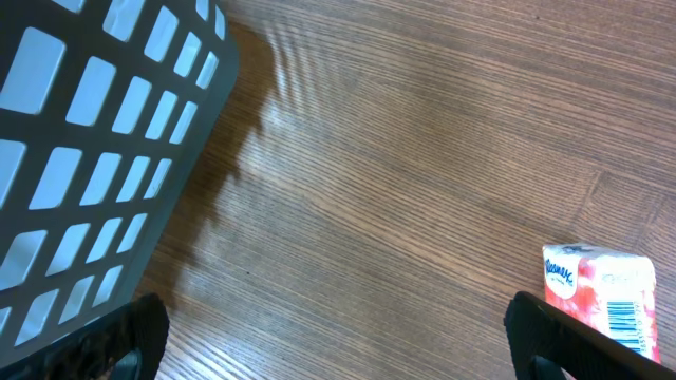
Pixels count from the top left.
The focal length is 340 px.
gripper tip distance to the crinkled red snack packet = 0.14 meters
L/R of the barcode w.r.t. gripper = Right
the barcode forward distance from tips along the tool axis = 0.04 meters
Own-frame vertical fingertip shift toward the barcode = Down
